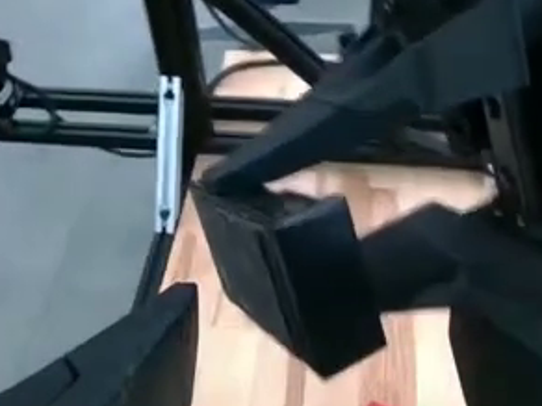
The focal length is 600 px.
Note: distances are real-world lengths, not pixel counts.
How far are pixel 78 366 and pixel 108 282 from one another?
1.630 meters

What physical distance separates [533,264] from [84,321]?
1.545m

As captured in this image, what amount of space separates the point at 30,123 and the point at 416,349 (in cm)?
49.8

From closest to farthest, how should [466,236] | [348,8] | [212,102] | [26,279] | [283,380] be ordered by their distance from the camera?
1. [466,236]
2. [283,380]
3. [212,102]
4. [26,279]
5. [348,8]

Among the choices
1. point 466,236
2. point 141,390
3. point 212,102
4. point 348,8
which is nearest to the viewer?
point 141,390

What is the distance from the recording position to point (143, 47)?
7.544 ft

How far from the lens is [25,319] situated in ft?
5.173

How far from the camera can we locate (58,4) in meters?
2.540

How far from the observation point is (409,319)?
1.742ft

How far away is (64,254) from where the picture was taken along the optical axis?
1.702 meters

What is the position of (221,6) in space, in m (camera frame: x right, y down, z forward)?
(-0.043, -0.169, 0.518)

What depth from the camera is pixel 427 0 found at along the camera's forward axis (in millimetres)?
149

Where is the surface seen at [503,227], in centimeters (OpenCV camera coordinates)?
(6.4, 0.7, 16.4)

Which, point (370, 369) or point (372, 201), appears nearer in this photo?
point (370, 369)

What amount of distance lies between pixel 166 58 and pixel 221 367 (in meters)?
0.291

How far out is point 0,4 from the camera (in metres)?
2.570

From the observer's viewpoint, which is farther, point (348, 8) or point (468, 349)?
point (348, 8)

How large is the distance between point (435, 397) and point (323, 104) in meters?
0.405

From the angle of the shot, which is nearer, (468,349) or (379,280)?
(468,349)

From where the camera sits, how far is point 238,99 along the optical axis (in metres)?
0.702

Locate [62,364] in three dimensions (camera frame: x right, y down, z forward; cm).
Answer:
(-2.6, 2.0, 7.3)

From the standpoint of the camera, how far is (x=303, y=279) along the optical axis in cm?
11.8

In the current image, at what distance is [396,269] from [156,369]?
0.088 metres
